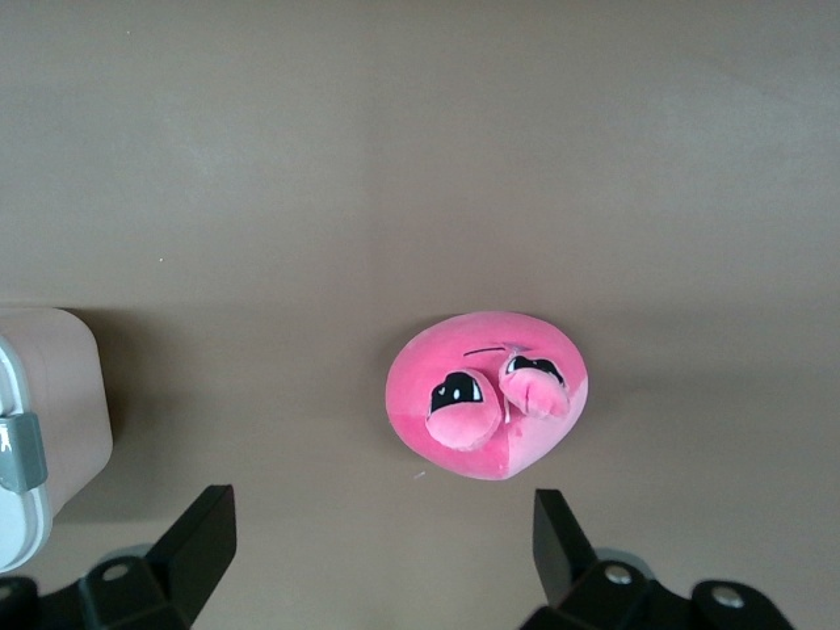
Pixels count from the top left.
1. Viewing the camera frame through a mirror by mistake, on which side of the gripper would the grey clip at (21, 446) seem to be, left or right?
right
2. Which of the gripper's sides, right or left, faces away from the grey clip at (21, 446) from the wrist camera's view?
right
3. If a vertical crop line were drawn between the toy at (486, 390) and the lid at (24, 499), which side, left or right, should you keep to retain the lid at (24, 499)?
left
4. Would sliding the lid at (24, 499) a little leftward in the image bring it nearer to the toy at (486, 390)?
no
